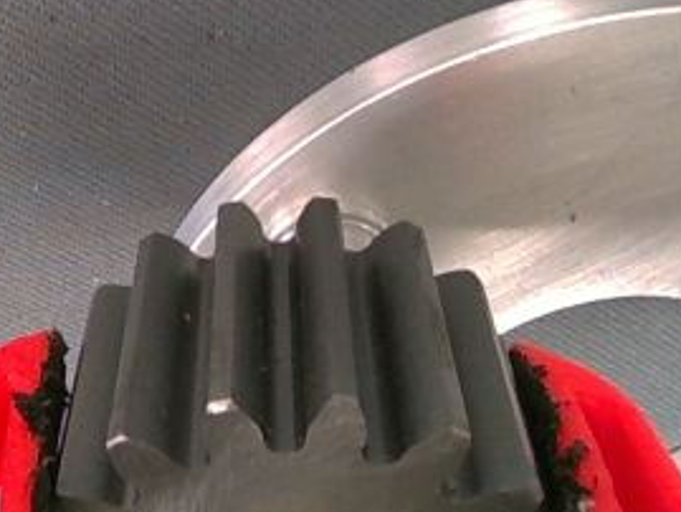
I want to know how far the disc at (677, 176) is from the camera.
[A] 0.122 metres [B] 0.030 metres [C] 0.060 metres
A
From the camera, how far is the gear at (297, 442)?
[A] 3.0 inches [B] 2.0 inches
A
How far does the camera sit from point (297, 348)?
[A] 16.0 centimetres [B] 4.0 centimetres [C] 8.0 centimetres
C
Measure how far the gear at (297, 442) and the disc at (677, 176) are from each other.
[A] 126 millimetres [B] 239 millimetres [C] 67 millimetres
C
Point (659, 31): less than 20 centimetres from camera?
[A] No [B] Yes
B
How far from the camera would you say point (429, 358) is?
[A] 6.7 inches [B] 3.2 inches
B
